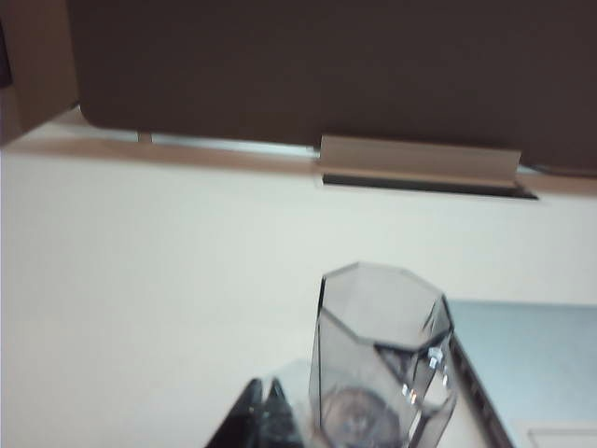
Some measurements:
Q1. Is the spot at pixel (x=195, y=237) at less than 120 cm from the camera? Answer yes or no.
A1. Yes

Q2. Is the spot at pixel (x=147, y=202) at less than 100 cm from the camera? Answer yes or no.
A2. Yes

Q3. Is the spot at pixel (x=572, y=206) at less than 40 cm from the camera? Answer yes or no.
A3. No

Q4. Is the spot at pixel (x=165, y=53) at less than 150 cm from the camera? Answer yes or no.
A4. Yes

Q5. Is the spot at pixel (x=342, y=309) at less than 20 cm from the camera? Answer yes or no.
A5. No

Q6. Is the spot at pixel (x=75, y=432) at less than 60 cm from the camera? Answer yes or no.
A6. Yes

